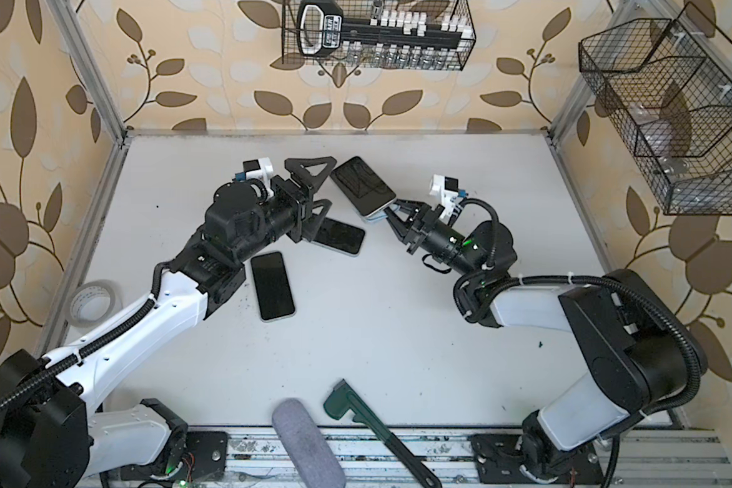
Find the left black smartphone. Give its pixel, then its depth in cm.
(274, 291), 93.1 cm
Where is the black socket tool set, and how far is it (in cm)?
(385, 38), 85.0 cm
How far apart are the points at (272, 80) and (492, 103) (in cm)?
56.6
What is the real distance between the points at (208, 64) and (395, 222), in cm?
61.5
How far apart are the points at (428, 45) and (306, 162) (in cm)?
37.3
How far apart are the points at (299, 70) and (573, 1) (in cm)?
60.9
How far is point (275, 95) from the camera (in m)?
1.169
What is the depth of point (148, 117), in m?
1.236
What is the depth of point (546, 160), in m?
1.168
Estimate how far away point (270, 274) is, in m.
0.958
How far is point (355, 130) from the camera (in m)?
1.265
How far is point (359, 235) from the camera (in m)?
1.031
